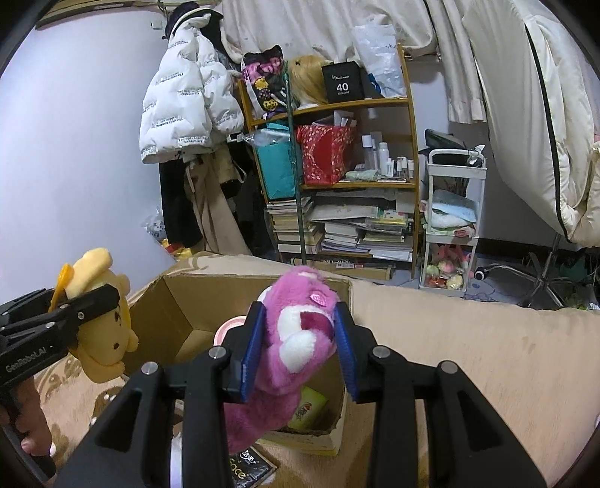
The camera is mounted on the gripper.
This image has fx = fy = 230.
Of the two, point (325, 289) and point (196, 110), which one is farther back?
point (196, 110)
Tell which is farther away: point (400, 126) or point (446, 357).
point (400, 126)
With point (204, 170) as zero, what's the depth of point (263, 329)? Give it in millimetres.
roughly -869 mm
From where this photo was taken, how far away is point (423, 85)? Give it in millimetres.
roughly 729 mm
